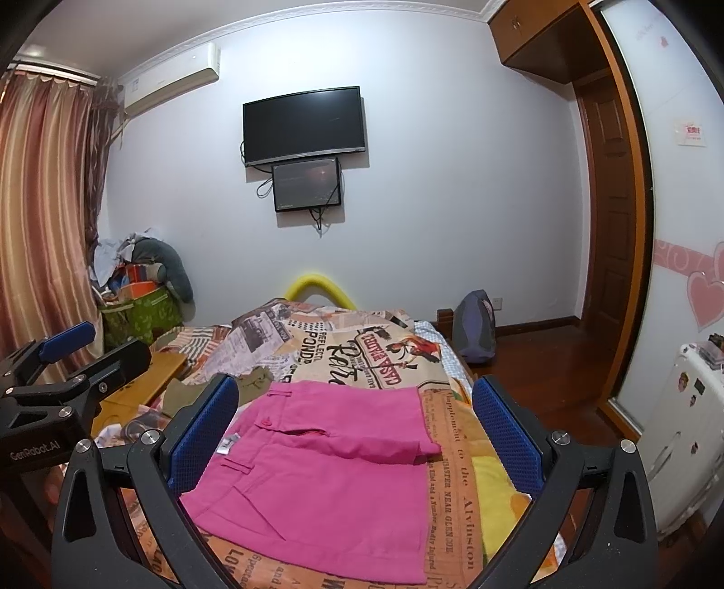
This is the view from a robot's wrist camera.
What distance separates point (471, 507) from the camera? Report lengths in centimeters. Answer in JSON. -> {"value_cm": 28}
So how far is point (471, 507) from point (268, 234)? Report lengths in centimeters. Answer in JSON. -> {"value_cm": 168}
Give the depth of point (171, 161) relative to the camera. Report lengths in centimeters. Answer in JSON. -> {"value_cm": 147}
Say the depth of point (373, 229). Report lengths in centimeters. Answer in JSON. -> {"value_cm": 164}
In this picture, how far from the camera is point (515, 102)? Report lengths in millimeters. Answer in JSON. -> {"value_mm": 1345}
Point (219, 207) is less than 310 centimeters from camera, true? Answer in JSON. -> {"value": true}
